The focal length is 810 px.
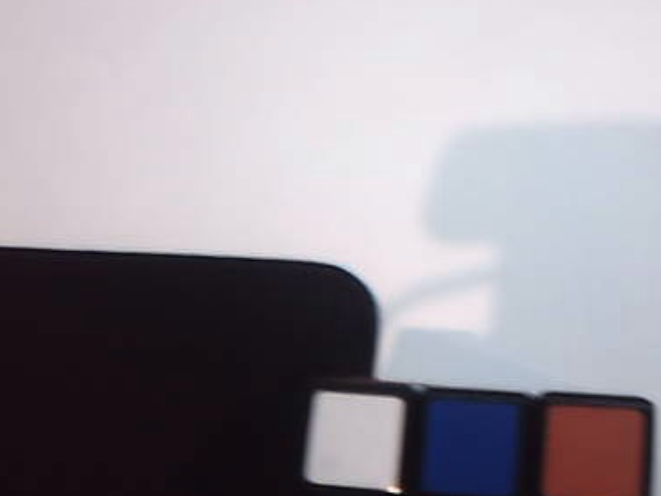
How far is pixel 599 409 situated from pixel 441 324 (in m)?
0.068

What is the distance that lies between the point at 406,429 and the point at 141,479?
0.301 feet

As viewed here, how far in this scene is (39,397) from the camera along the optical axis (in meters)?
0.207

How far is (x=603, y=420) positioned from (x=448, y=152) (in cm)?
9.1

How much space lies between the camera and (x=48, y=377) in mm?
207

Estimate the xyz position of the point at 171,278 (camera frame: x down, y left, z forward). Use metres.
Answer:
(0.008, 0.038, 0.204)

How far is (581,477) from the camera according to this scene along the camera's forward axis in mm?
120

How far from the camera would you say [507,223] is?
18.8cm

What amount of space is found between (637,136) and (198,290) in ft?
0.364

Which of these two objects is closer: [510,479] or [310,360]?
[510,479]

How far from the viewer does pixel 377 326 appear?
7.47 inches

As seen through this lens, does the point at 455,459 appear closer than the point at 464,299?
Yes

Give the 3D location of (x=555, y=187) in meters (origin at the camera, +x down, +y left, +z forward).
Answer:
(-0.014, -0.053, 0.187)

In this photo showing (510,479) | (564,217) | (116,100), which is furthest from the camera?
(116,100)

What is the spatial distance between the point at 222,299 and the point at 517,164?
7.8cm

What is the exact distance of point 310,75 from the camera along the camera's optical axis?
0.208m

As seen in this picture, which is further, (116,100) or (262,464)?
(116,100)

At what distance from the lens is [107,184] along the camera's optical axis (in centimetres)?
21.7

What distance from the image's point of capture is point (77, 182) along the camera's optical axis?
0.219m

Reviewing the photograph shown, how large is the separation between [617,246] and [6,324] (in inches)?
5.94

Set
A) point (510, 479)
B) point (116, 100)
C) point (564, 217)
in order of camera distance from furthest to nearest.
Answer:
point (116, 100)
point (564, 217)
point (510, 479)

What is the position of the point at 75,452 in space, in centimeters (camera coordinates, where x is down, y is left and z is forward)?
(4.9, 6.1, 20.2)

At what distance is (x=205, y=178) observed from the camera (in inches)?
8.28
